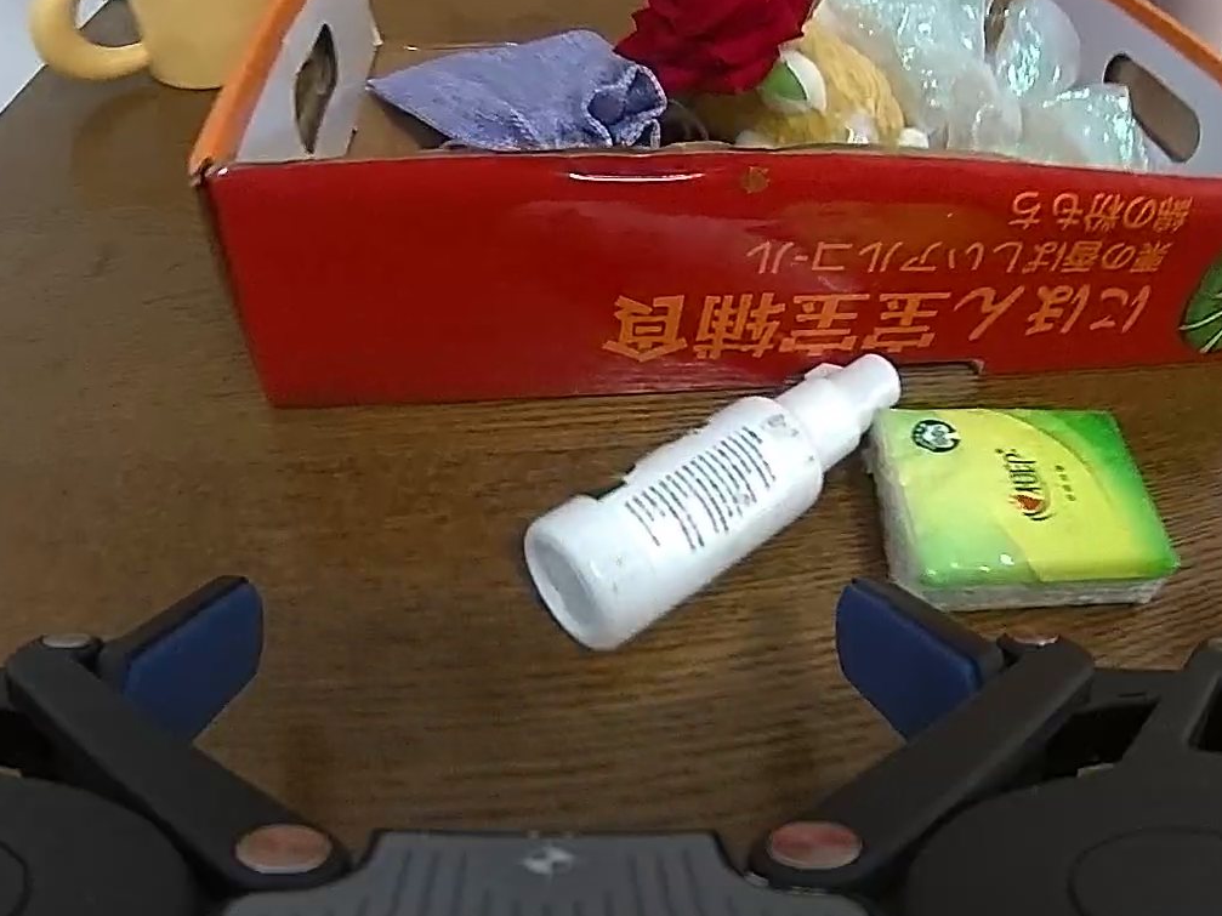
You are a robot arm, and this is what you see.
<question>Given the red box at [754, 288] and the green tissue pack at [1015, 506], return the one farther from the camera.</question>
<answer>The red box</answer>
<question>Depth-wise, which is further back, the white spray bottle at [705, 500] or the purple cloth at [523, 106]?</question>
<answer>The purple cloth</answer>
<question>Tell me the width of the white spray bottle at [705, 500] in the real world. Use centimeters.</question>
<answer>2.7 centimetres</answer>
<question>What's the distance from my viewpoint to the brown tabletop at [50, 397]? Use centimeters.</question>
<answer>22.8 centimetres</answer>
